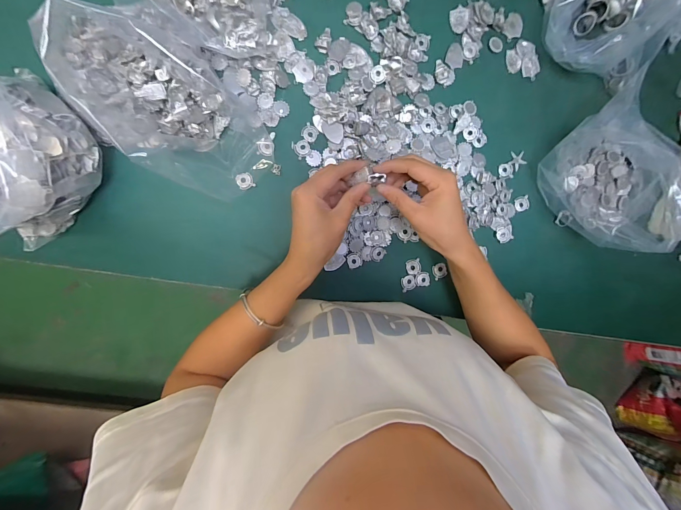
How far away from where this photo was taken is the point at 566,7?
1.282 ft

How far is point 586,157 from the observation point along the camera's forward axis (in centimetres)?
44.2

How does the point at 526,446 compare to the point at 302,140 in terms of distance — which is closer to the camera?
the point at 526,446

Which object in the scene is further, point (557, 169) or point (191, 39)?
point (557, 169)

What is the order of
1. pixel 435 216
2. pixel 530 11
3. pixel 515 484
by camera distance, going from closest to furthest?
pixel 515 484
pixel 435 216
pixel 530 11

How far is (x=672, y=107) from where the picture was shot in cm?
45.8

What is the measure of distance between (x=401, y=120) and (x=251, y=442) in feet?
1.32

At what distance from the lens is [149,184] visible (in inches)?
14.99

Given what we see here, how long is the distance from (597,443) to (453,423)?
11.3 cm

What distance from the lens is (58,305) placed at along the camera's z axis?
40.77 inches

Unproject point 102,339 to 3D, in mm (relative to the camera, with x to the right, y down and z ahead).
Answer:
(-841, 299, 1070)

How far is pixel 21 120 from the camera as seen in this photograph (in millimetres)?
301

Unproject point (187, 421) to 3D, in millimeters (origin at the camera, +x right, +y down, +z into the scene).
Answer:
(-131, 142, 259)

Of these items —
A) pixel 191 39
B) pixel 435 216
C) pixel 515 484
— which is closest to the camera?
pixel 515 484

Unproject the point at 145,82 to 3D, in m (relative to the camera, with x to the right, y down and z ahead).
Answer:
(-0.201, -0.179, 0.314)

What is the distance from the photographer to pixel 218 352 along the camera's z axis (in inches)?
13.60

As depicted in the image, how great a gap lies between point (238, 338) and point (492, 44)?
514 mm

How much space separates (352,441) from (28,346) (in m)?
1.39

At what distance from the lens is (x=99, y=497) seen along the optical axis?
8.32 inches

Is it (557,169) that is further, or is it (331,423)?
(557,169)

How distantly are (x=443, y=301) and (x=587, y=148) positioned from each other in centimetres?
30.1

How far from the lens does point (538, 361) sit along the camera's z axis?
333mm

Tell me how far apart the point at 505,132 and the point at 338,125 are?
0.24m
